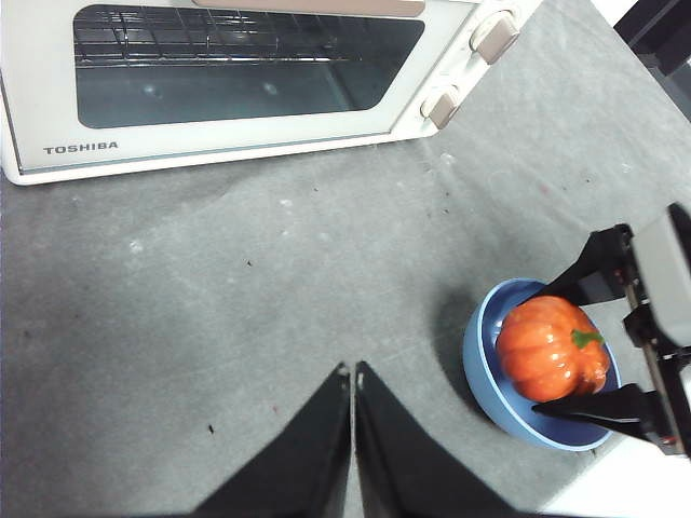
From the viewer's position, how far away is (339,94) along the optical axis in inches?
17.88

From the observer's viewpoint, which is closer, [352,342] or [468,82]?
[352,342]

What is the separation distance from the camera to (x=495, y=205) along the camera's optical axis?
53.2 centimetres

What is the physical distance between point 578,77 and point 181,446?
0.754m

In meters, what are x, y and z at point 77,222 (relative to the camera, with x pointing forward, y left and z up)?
(0.337, 0.189, 0.025)

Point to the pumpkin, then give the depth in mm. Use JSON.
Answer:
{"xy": [550, 348], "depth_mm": 348}

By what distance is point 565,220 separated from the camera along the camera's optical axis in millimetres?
571

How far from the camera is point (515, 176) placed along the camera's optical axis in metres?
0.572

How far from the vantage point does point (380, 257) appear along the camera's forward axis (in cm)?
43.3

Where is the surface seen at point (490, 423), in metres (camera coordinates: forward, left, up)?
(0.399, -0.111, -0.133)

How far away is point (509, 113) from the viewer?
2.060ft

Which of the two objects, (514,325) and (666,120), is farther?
(666,120)

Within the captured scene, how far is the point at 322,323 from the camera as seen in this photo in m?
0.378

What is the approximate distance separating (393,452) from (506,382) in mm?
355

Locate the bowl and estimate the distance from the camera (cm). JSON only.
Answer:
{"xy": [487, 377], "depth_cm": 35.3}

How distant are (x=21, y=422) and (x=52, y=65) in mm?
192

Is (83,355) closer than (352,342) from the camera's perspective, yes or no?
Yes

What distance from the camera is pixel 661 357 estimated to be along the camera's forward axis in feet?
0.998

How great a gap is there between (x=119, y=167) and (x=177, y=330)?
0.390ft
